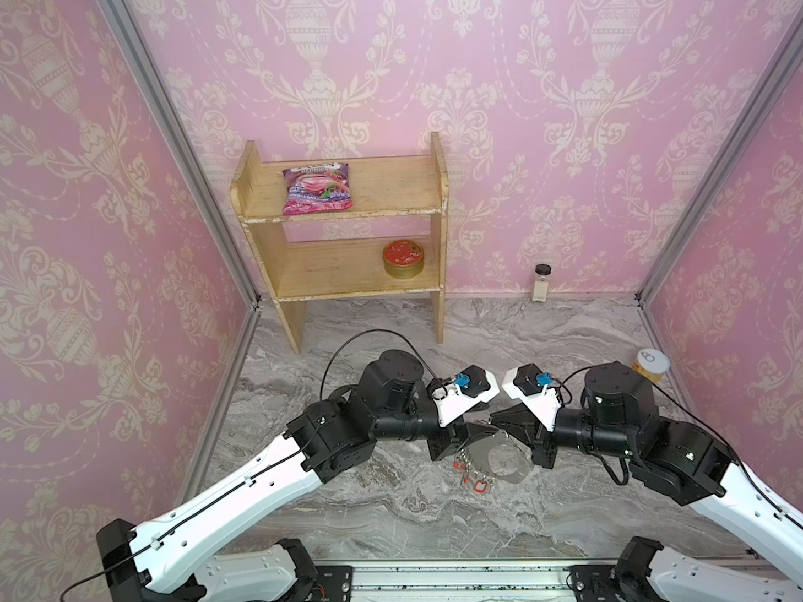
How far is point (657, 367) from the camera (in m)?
1.002
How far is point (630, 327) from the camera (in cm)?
116.3
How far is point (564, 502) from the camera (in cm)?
84.7
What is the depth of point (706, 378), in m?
1.002
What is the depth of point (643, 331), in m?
1.153
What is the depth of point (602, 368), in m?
0.503
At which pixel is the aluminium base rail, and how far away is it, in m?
(354, 586), 0.764 m
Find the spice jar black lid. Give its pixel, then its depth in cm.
(542, 271), 117.3 cm
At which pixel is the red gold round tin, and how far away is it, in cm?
(402, 260), 96.5 cm
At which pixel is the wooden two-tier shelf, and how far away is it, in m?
(297, 273), 0.990 m
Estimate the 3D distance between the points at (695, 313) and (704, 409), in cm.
24.3
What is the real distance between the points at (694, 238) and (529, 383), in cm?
84.6
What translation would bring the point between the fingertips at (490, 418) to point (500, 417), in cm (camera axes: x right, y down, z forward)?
1.3, -0.6, -1.6
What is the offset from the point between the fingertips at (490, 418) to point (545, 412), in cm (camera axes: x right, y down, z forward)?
6.6, -2.2, -6.2
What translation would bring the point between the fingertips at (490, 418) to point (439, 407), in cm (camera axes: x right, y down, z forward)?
-8.0, -2.8, -6.6
